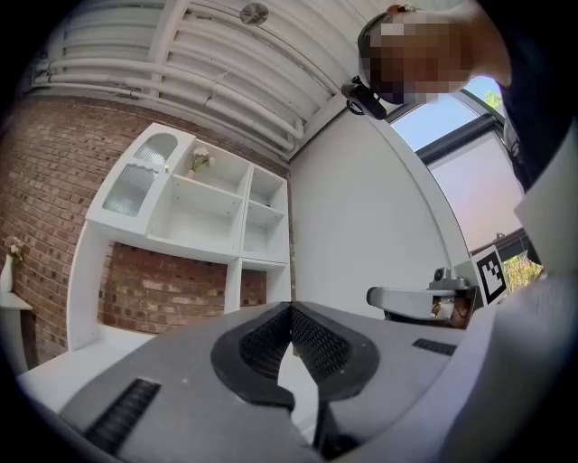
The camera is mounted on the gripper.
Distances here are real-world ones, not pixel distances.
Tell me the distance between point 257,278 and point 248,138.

Approximately 143.2 centimetres.

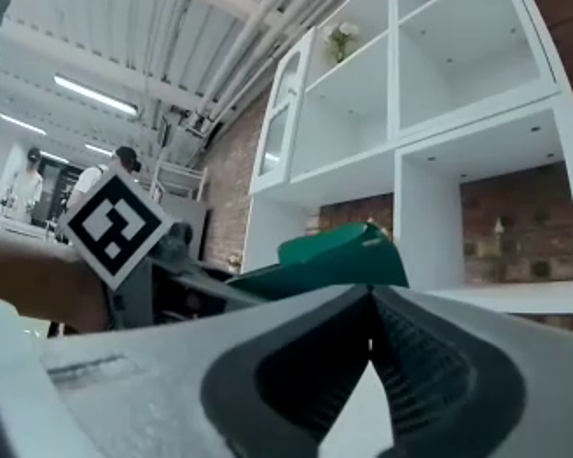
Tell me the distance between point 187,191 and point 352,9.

Approximately 380.3 centimetres.

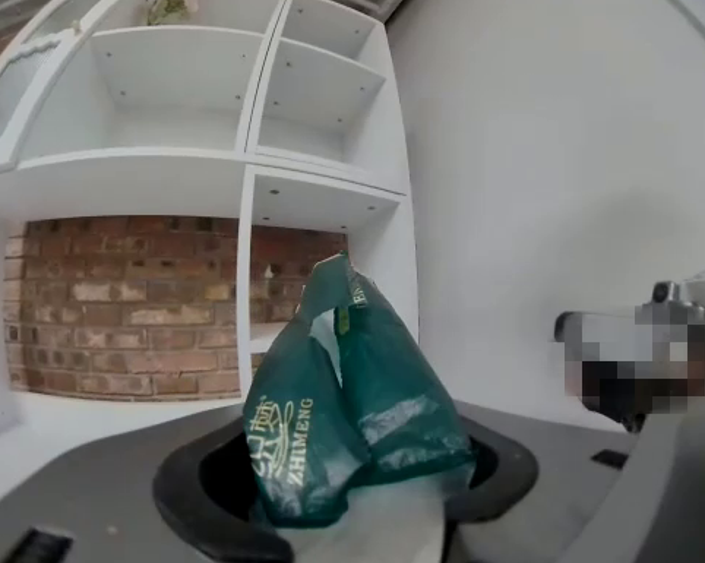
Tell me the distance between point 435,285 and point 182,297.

Approximately 78.2 centimetres.

